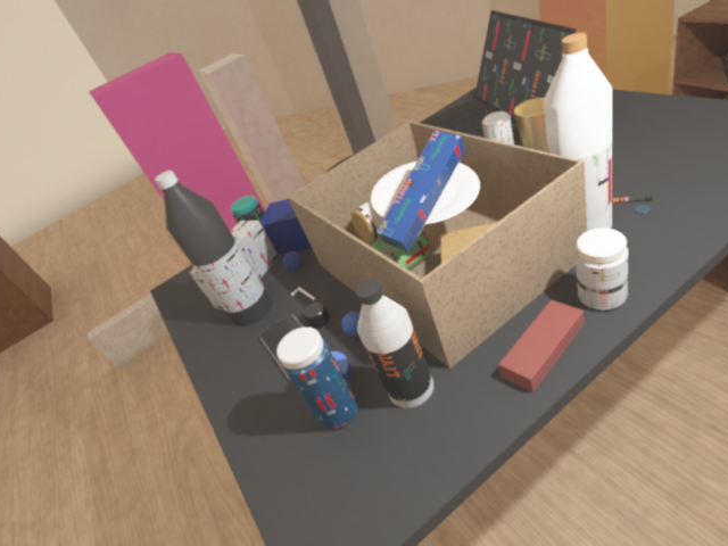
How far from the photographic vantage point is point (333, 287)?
909mm

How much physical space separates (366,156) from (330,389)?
0.50 m

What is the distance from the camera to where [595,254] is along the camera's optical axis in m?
0.61

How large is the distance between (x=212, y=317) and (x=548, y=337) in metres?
0.65

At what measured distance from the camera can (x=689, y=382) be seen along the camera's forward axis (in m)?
1.42

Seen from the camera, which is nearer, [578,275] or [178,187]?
[578,275]

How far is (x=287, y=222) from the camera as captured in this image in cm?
100.2

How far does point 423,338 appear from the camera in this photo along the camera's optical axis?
0.70 meters

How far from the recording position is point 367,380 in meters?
0.71

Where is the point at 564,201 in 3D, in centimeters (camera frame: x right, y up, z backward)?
(28.4, 10.0, -67.1)

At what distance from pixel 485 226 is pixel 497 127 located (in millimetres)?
248

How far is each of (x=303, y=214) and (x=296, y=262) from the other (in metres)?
0.14

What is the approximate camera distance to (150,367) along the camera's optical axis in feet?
7.60

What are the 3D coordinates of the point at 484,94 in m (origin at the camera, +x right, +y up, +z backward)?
(0.325, 0.483, -1.284)

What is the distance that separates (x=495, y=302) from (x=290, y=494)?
0.38 meters

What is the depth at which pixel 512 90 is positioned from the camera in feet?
3.77

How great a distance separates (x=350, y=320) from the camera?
76.5 cm

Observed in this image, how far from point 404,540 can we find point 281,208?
0.72m

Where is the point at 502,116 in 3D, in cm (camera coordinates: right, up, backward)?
(26.9, 30.4, -92.2)
